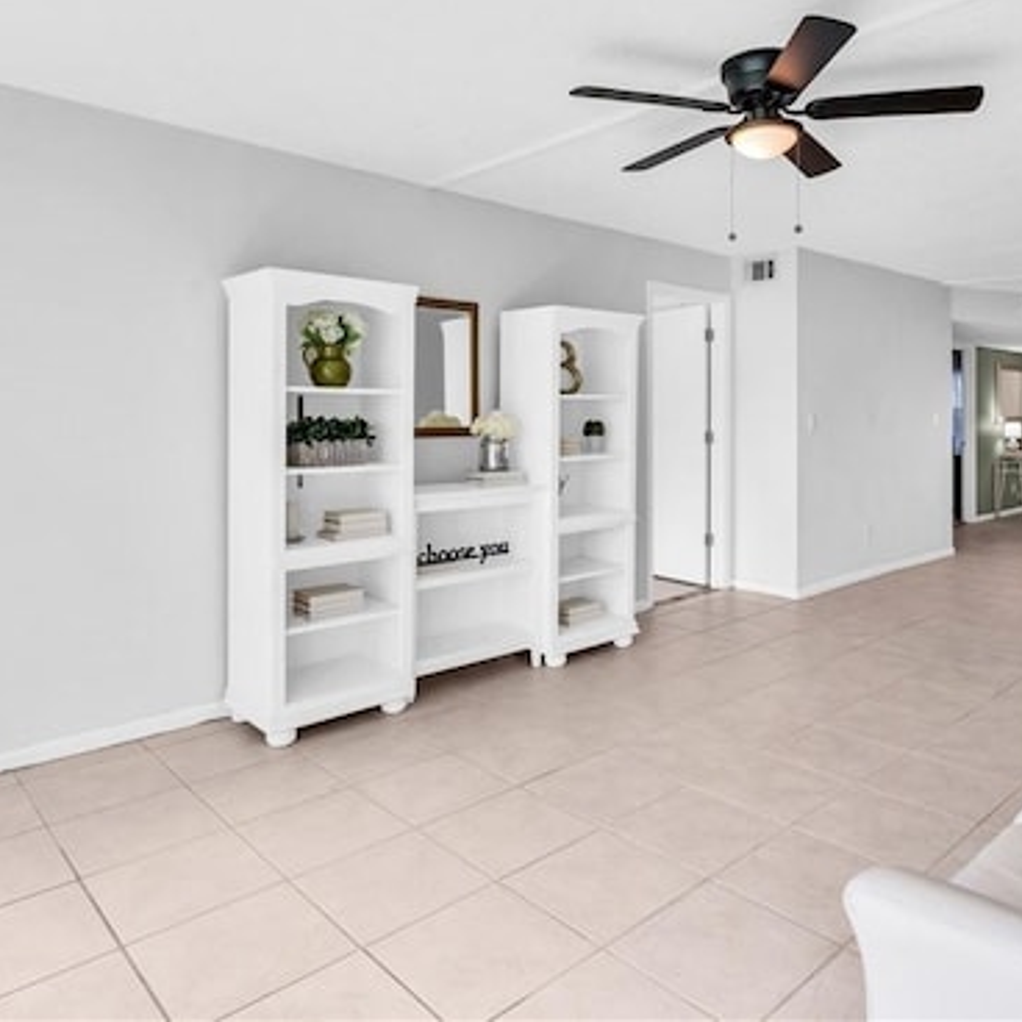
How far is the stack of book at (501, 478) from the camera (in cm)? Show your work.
Endpoints: (469, 480), (526, 478)
Physical size: about 28.3 cm
Apparent size = sqrt((526 - 469)^2 + (480 - 478)^2) = 57 px
Focal length: about 850 px
Distance = focal length * physical size / apparent size = 850 * 28.3 / 57 = 422.0 cm
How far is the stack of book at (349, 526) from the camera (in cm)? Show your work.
Endpoints: (320, 526), (389, 520)
Physical size: about 29.3 cm
Apparent size = sqrt((389 - 320)^2 + (526 - 520)^2) = 69 px
Distance = focal length * physical size / apparent size = 850 * 29.3 / 69 = 360.9 cm
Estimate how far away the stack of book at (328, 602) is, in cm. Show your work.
Endpoints: (291, 605), (365, 595)
Physical size: about 31.4 cm
Apparent size = sqrt((365 - 291)^2 + (605 - 595)^2) = 75 px
Distance = focal length * physical size / apparent size = 850 * 31.4 / 75 = 355.9 cm
